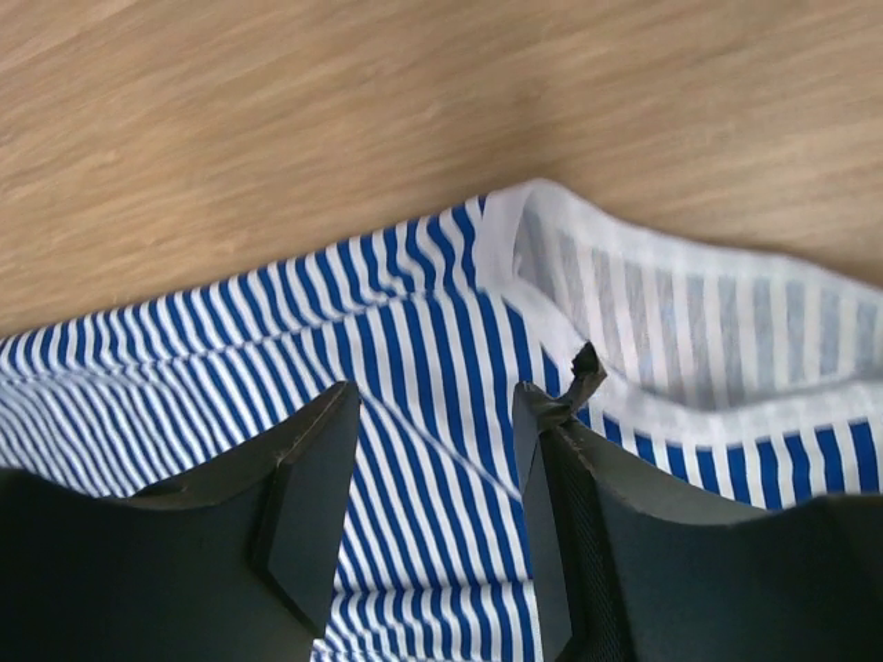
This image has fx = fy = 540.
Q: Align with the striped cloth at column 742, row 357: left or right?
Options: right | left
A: right
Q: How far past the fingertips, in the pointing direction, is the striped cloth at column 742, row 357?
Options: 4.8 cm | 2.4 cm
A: 2.4 cm
